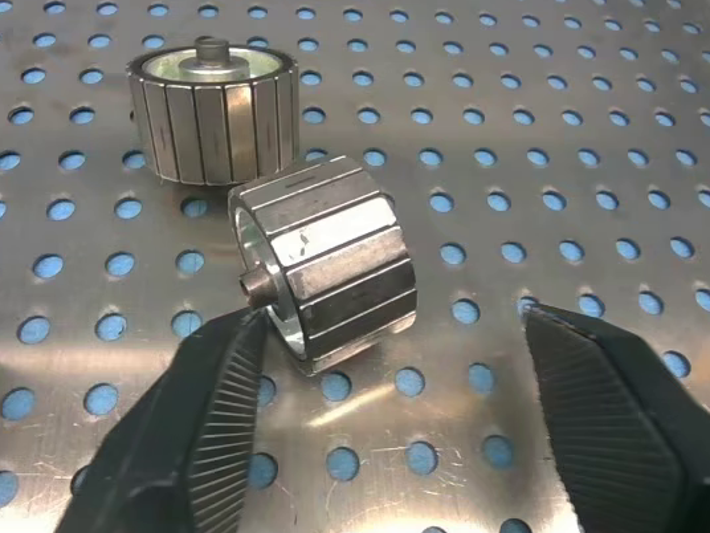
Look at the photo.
Q: does the roller at column 330, row 265 sit further than 130 mm away from the lens
A: no
